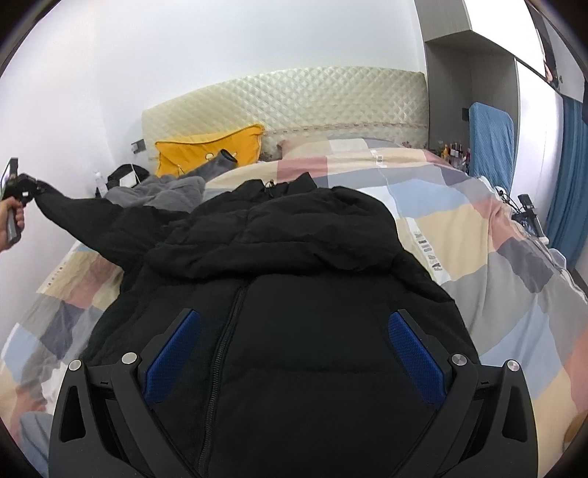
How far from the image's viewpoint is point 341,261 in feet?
1.055

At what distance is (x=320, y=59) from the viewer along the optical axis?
0.923 metres

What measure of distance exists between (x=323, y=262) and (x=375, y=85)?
1.131m

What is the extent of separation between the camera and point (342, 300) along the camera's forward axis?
10.69 inches

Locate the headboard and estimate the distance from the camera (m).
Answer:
(294, 99), 1.001 m

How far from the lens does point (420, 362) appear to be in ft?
0.245

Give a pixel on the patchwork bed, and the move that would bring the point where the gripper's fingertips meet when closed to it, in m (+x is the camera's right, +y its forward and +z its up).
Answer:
(459, 228), offset (0.399, 0.303, 0.076)

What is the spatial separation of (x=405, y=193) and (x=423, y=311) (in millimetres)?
422

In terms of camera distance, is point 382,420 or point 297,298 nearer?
point 382,420

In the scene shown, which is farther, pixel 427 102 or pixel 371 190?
pixel 427 102

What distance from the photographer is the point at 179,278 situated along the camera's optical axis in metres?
0.348

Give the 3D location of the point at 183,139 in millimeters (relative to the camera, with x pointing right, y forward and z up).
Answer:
(-598, 1041, 576)

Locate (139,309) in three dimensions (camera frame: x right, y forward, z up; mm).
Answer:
(-247, 295, -105)

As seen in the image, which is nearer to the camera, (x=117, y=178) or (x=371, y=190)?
(x=371, y=190)

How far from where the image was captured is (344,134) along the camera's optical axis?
1.078 meters

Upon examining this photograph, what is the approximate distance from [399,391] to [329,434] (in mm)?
77

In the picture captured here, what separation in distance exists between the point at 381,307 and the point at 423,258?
0.602 ft

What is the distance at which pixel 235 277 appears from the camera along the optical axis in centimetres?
32.8

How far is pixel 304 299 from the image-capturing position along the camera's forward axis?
10.69 inches
